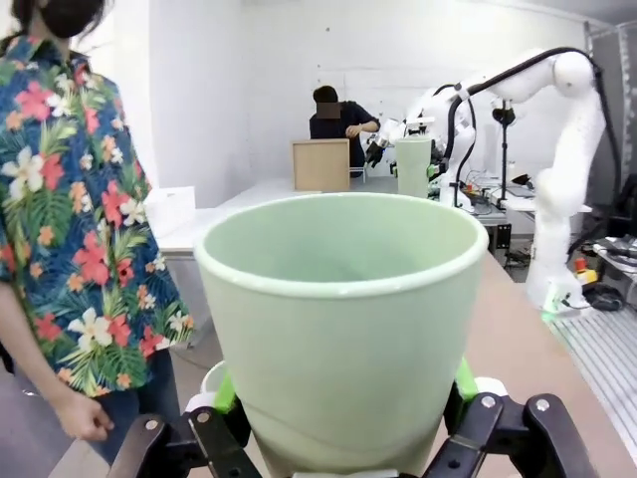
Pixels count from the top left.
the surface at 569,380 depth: 452 millimetres.
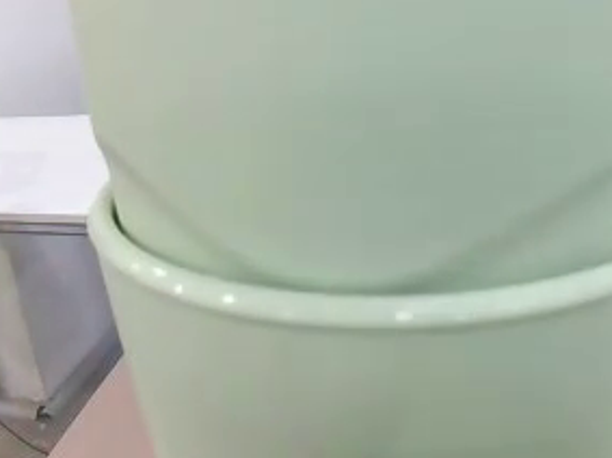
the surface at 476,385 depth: 72 millimetres.
